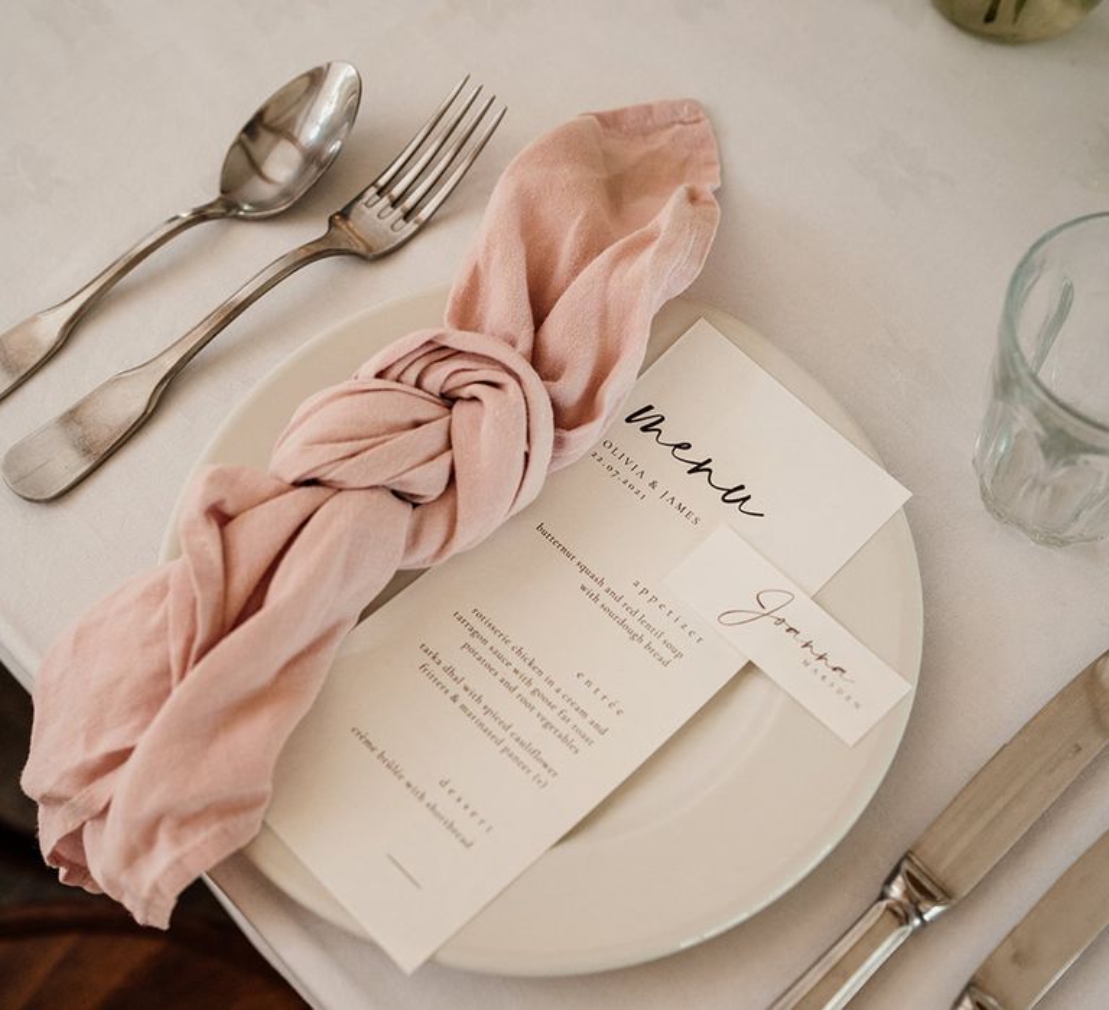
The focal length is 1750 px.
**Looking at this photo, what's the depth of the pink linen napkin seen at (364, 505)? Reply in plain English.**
The range from the camera to the pink linen napkin seen at (364, 505) is 21.3 inches.

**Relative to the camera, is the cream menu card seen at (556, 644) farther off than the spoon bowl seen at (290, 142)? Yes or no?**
No

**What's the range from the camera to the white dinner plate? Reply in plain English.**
The camera sees the white dinner plate at a depth of 21.4 inches.

